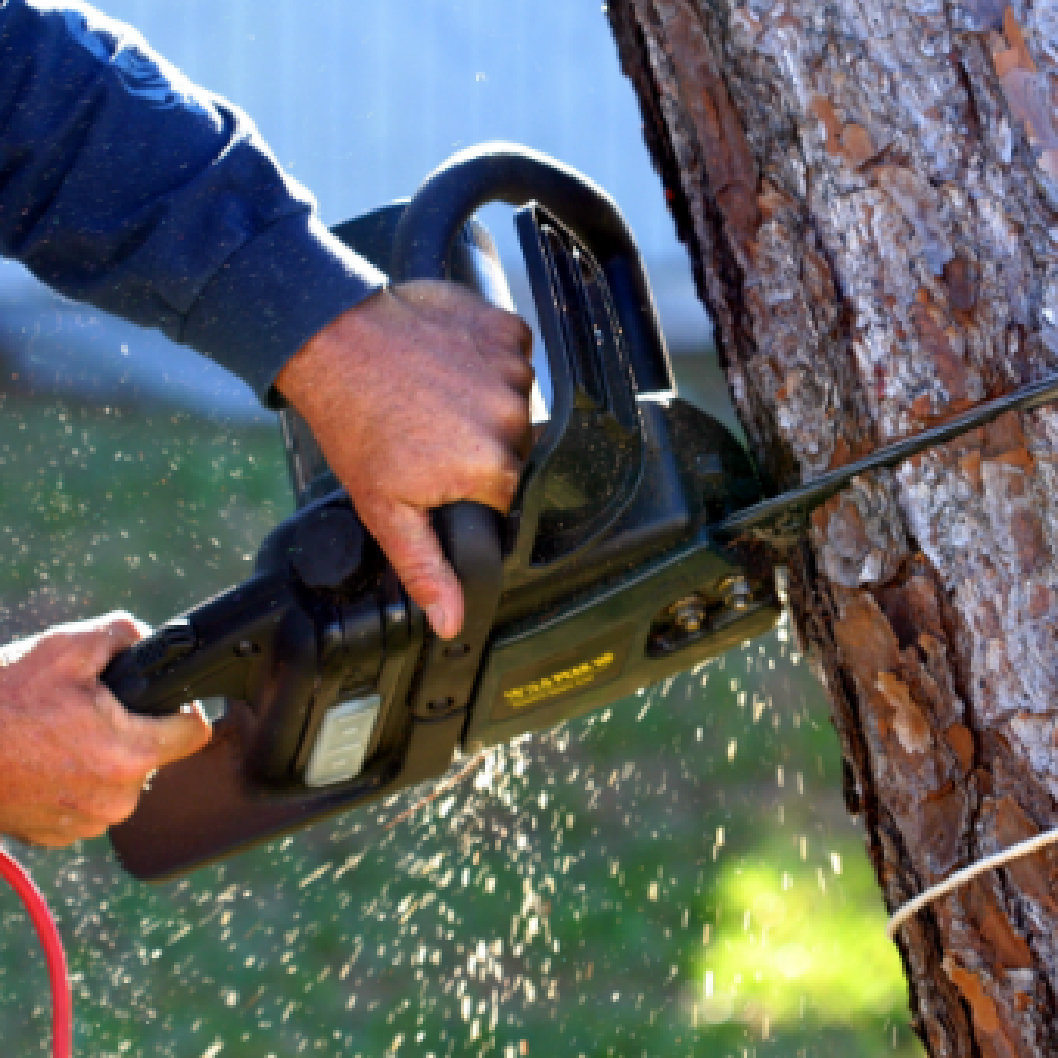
Along the viewing direction, how far away is the chainsaw motor housing seen at (521, 574)? 35.1 inches
